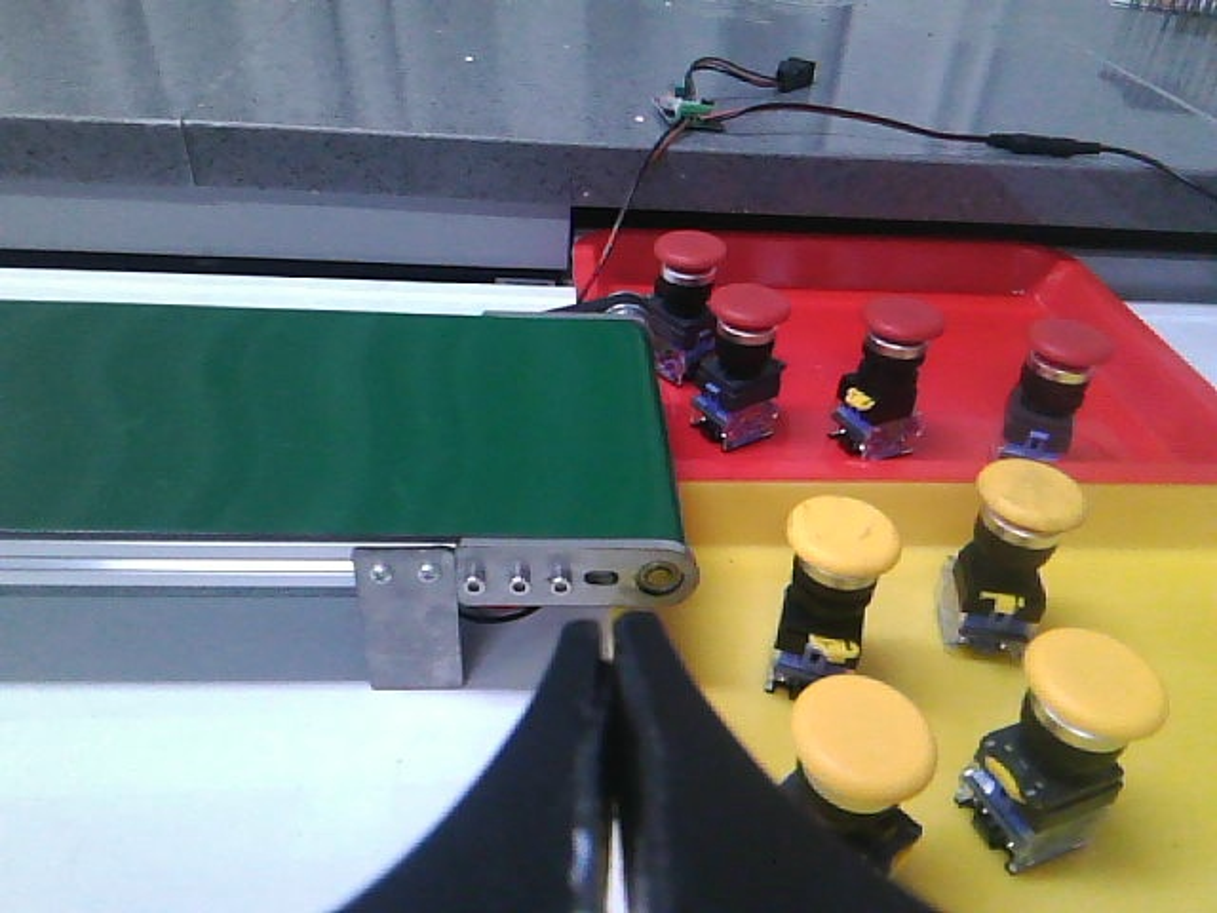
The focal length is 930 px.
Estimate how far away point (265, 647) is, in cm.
35.5
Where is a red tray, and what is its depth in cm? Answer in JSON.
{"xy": [1147, 419], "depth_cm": 50.5}
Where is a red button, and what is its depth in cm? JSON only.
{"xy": [753, 309], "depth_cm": 43.0}
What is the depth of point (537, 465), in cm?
34.2
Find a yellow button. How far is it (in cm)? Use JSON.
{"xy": [864, 742], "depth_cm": 24.1}
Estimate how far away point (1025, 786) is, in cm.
28.1
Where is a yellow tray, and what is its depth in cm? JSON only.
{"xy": [1130, 575], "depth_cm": 41.2}
